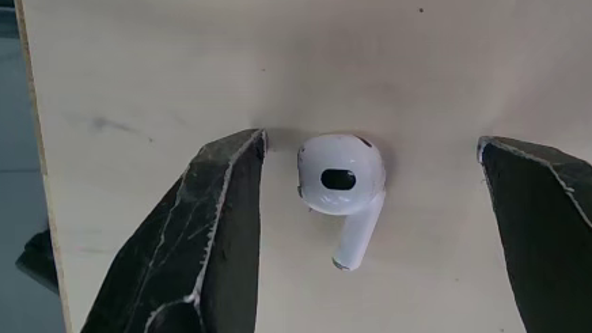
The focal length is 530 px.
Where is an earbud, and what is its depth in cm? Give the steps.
Pixel: (341, 174)
Edges: (307, 202), (382, 202)
Size in the image = 382 − 307 = 75 px
True size ≈ 1.5 cm
Depth = focal length × true size ÷ size in the image = 530 × 1.5 ÷ 75 = 10.6 cm
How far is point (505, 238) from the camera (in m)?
0.102
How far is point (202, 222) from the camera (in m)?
0.068
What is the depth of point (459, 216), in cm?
10.7
